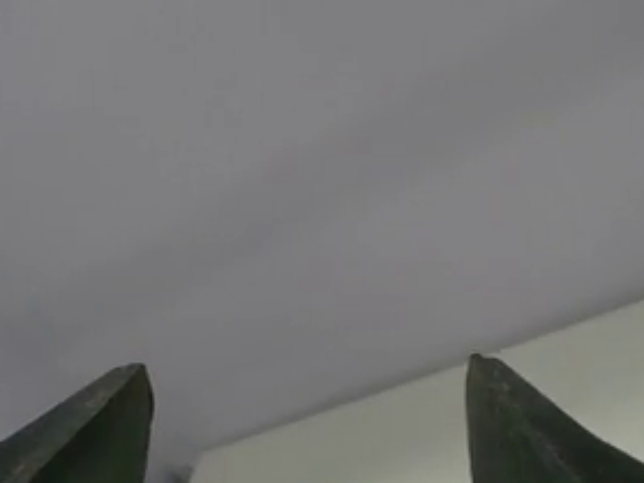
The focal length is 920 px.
farther one between the spot at pixel <243, 389> and the spot at pixel <63, 65>: The spot at pixel <243, 389>
which nearer the spot at pixel <578, 190> or the spot at pixel <56, 424>: The spot at pixel <56, 424>
lens-to-spot at pixel <515, 246> distance: 84.2 centimetres
depth reading for the spot at pixel <3, 352>: 108.5 centimetres
